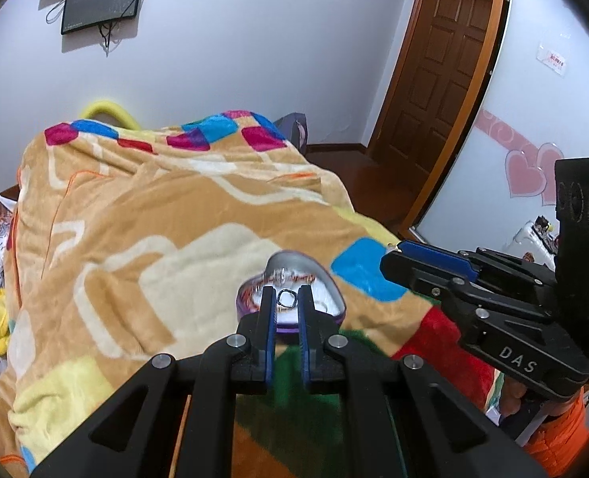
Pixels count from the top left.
**Question:** The wooden door at pixel (439, 75) or the spot at (183, 346), farther from camera? Use a full sentence.
**Answer:** Of the wooden door at pixel (439, 75) and the spot at (183, 346), the camera is farther from the wooden door at pixel (439, 75).

**Question:** Who's closer to the camera, the spot at (217, 76) or the spot at (471, 204)? Use a full sentence.
**Answer:** Between the spot at (217, 76) and the spot at (471, 204), the one more in the foreground is the spot at (471, 204).

**Question:** What's the extra depth of the spot at (378, 35) beyond the spot at (261, 146)? Use a full sentence.
**Answer:** The difference in camera distance, the spot at (378, 35) minus the spot at (261, 146), is 66.3 centimetres.

**Question:** If you measured straight from the spot at (221, 144) to the wooden door at pixel (439, 75) with a ruler, what would you get? Use a full sentence.
**Answer:** distance from the spot at (221, 144) to the wooden door at pixel (439, 75) is roughly 168.6 centimetres

